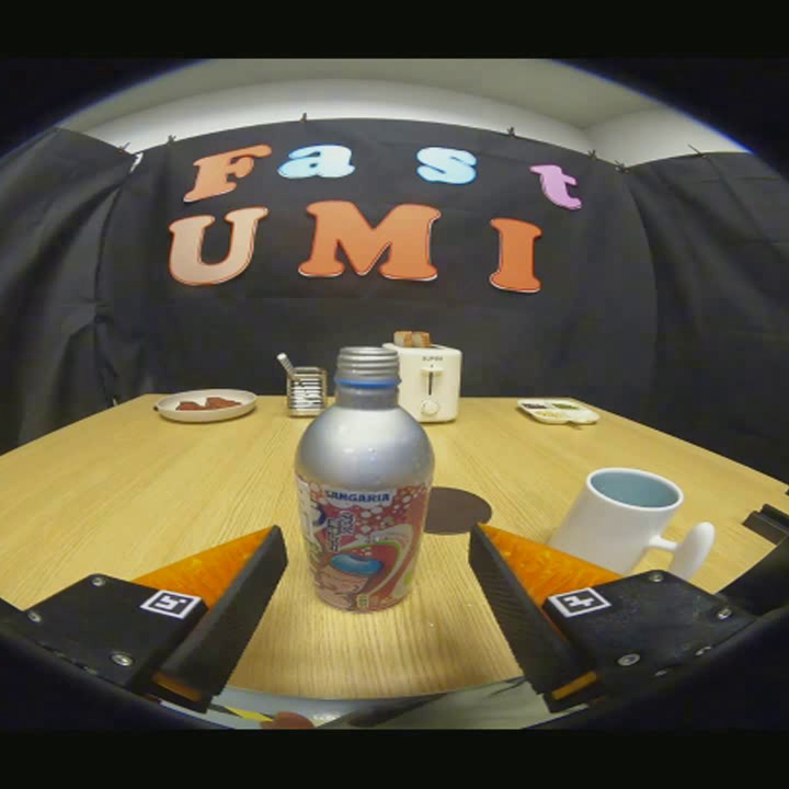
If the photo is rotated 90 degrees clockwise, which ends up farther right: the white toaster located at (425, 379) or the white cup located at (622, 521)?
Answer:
the white toaster
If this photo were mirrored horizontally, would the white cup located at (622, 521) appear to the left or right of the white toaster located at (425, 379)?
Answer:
left
